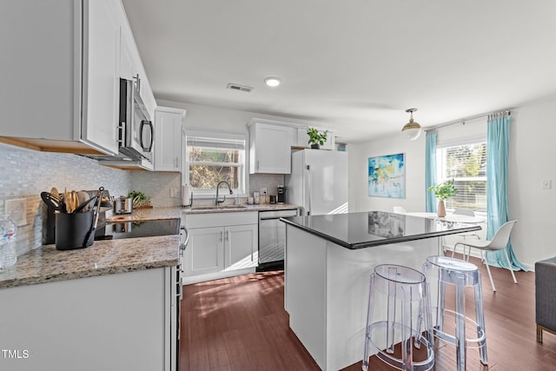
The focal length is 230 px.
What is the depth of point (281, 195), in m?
3.949
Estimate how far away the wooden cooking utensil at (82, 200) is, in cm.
135.7
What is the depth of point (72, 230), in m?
1.145
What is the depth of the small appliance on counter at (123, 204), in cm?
258.6
